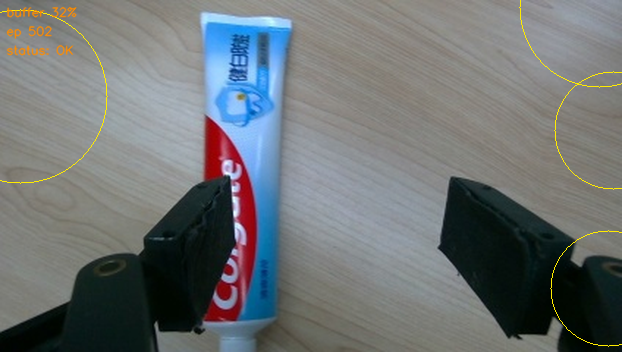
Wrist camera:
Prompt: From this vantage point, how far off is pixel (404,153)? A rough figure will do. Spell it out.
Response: twenty centimetres

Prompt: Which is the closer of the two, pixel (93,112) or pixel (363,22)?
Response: pixel (93,112)

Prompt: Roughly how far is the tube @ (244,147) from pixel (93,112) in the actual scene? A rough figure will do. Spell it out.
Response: eleven centimetres

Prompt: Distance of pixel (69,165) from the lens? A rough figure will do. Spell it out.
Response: nineteen centimetres

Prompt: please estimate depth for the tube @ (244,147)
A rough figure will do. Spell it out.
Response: seventeen centimetres

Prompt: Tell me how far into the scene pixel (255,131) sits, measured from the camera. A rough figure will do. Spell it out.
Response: seventeen centimetres

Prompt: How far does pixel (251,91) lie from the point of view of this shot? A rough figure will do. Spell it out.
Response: eighteen centimetres

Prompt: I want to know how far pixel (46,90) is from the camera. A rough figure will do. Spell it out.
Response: twenty centimetres

